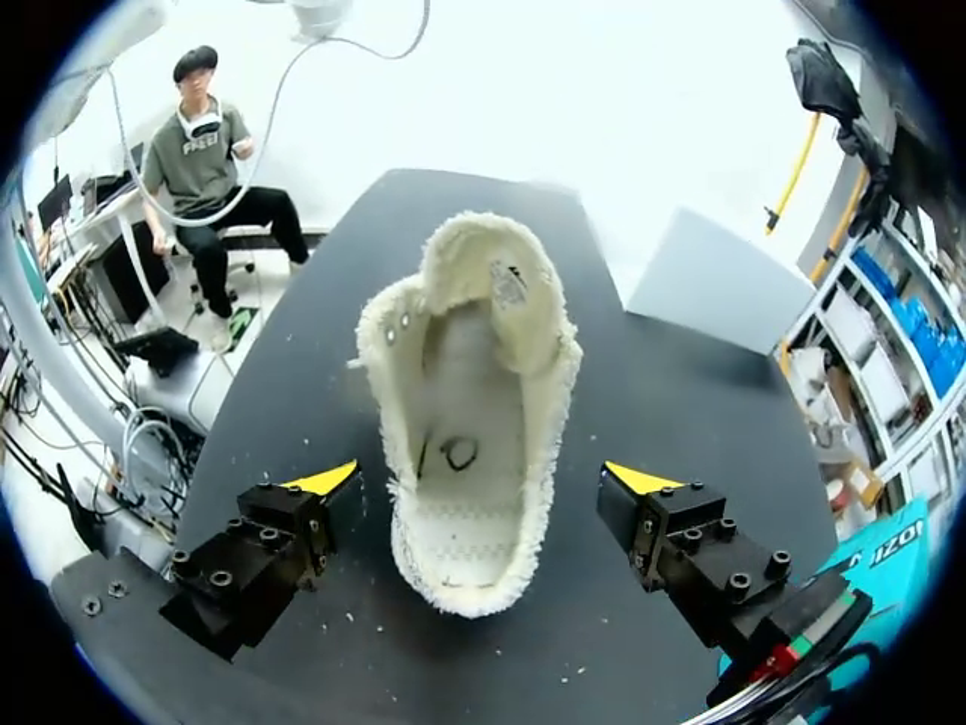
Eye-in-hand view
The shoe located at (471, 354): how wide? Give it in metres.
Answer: 0.082 m, roughly.
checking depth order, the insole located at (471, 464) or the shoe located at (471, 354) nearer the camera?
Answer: I'd say the insole.
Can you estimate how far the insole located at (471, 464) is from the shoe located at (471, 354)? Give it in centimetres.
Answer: ~9.3 cm
